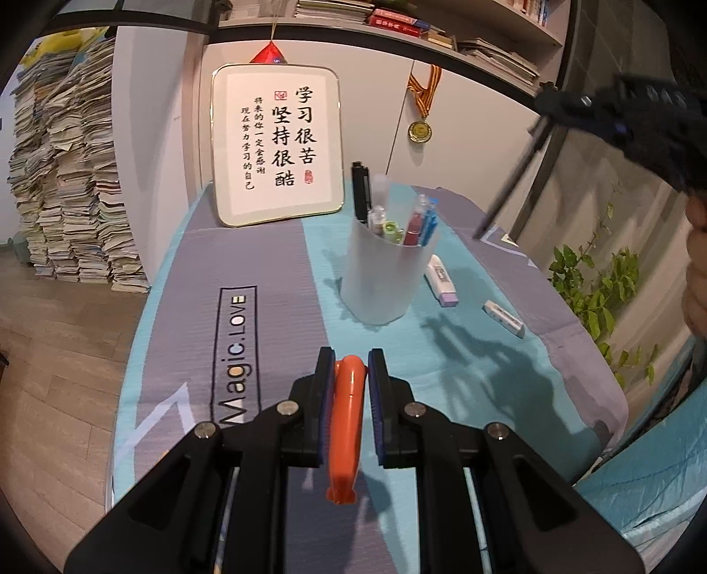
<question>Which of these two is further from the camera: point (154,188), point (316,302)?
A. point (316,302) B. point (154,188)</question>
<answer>B</answer>
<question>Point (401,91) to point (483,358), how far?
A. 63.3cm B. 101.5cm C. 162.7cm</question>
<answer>A</answer>
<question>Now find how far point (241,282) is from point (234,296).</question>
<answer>2.1cm.</answer>
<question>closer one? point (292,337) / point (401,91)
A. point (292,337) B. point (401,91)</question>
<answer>A</answer>
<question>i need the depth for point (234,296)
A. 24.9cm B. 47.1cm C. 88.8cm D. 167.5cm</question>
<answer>A</answer>
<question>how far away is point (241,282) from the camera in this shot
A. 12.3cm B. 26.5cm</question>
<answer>B</answer>
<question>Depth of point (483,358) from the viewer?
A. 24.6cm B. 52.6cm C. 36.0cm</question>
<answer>A</answer>
